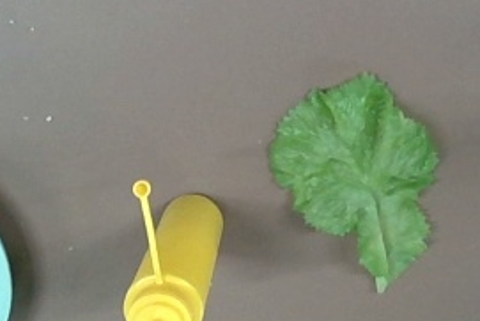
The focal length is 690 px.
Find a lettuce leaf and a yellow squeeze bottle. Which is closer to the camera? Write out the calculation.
Lettuce leaf: at (353, 160), depth ≈ 51.3 cm
Yellow squeeze bottle: at (165, 302), depth ≈ 39.1 cm
Depths: 39.1 < 51.3
Answer: yellow squeeze bottle
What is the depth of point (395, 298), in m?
0.55
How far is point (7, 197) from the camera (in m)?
0.54
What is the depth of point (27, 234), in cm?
54.6
